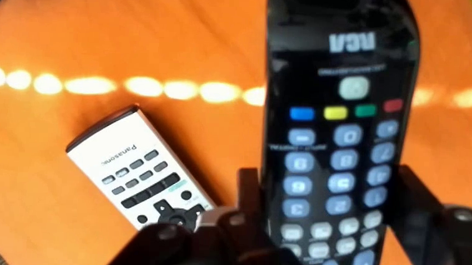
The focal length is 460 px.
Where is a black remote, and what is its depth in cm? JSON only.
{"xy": [343, 35], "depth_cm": 12.7}
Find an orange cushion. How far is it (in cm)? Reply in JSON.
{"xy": [140, 7], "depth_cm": 25.0}
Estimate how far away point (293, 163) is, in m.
0.142
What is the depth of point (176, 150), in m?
0.275
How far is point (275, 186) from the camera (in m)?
0.146
